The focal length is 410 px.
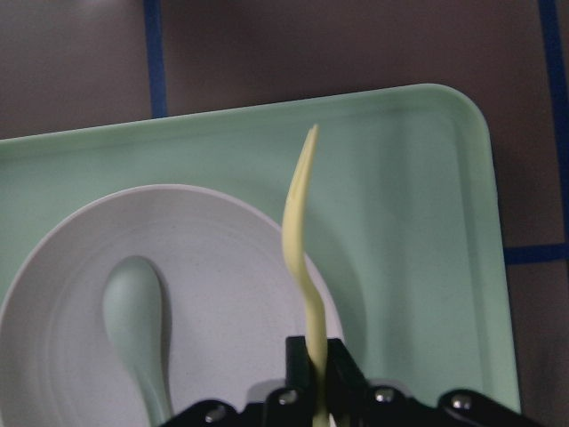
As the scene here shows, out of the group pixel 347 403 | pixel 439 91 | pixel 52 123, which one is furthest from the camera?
pixel 52 123

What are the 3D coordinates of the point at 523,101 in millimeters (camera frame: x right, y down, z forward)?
(136, -65, 235)

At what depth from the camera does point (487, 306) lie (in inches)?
9.07

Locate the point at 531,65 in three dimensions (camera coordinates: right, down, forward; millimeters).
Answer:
(141, -86, 236)

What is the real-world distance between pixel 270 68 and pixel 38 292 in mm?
187

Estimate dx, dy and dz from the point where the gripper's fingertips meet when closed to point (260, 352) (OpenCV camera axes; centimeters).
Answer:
(-2.7, 2.1, 7.6)

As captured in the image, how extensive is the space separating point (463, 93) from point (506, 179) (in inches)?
2.16

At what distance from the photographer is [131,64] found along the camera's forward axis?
0.257 metres

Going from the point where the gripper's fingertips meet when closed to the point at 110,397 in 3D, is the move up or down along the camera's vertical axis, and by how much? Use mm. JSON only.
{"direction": "down", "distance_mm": 50}

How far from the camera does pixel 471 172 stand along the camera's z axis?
23.5cm

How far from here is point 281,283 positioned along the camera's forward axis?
23.4 cm

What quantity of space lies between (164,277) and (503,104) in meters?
0.219

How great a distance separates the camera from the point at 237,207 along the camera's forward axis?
0.223 metres

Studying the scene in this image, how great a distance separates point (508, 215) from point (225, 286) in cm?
16.7

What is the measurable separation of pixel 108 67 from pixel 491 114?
23.3 centimetres

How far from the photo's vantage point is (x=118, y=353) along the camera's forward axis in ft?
0.790

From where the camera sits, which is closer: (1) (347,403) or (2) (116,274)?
(1) (347,403)

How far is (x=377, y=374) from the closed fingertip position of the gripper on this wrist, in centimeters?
3.8

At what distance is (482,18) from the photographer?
9.42 inches

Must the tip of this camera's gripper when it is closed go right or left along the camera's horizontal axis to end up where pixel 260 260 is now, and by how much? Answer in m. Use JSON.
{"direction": "left", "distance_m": 0.027}

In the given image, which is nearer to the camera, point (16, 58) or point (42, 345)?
point (42, 345)

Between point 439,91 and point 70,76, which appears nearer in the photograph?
point 439,91

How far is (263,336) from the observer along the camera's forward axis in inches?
9.32

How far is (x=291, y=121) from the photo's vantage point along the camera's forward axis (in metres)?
0.246

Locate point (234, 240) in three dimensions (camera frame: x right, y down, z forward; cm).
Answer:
(-2.9, 1.5, 23.6)

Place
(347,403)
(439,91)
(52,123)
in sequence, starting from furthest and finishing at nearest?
1. (52,123)
2. (439,91)
3. (347,403)

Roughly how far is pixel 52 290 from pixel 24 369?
0.153 feet
